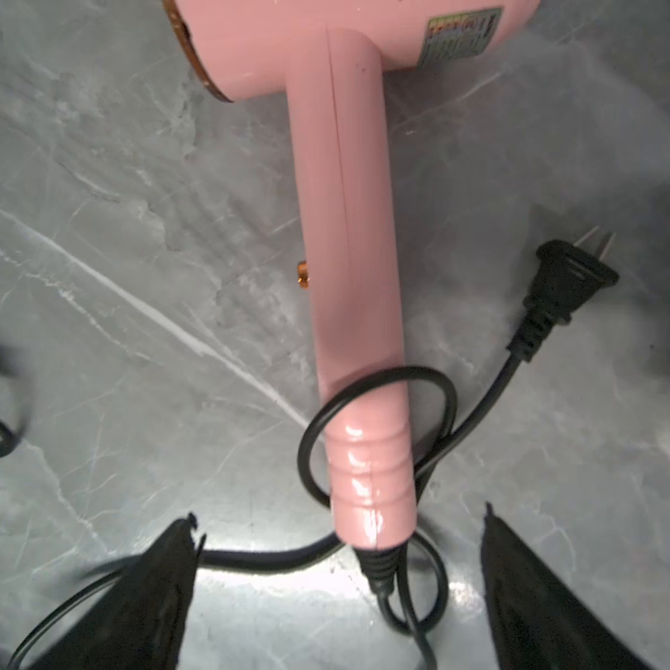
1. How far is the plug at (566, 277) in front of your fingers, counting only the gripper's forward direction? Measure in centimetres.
7.5 cm
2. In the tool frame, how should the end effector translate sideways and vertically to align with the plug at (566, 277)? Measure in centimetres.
right by 9.1 cm, up by 3.9 cm
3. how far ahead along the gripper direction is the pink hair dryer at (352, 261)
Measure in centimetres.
5.8 cm
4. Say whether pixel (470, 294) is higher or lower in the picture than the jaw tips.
higher
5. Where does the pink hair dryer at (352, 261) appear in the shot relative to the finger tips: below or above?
above
